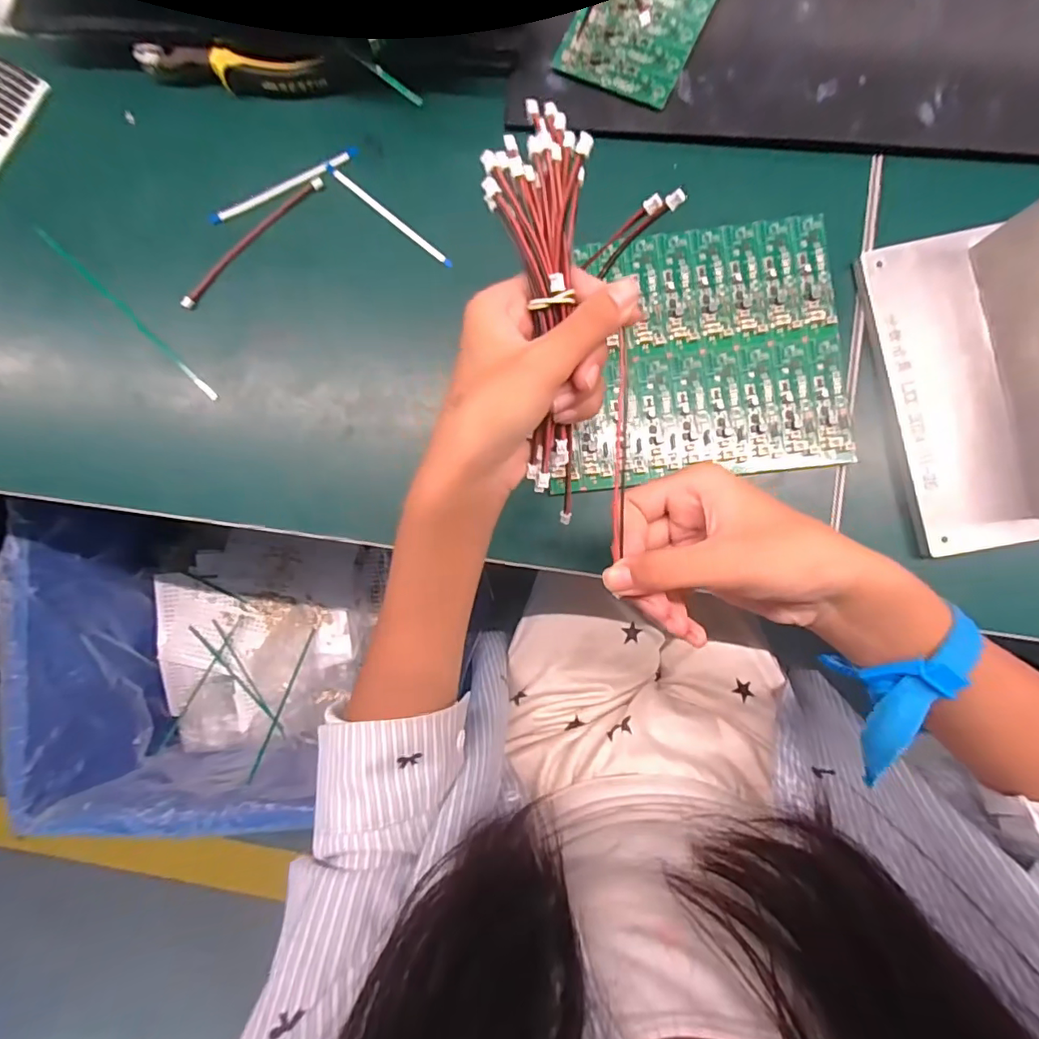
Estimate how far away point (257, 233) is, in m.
0.374
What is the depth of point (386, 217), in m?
0.370
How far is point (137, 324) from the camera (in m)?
0.383
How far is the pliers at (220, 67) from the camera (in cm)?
37.6
